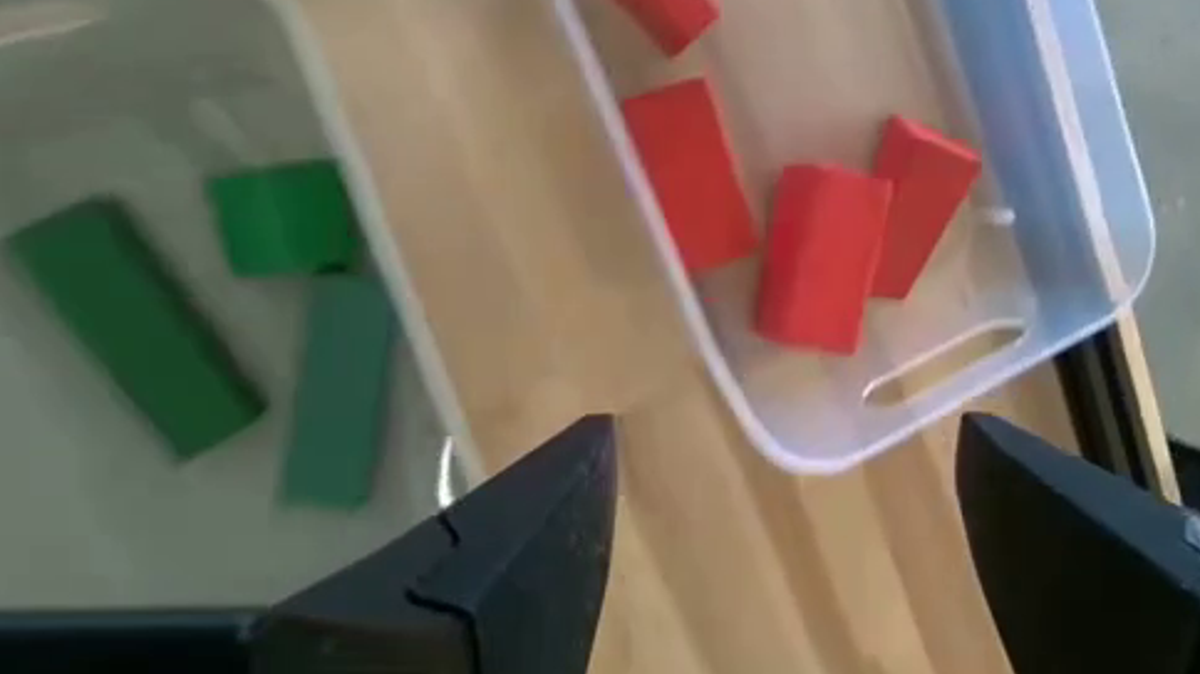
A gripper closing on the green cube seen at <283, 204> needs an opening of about 3.8 centimeters.
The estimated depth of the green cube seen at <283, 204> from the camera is 22.5 centimeters.
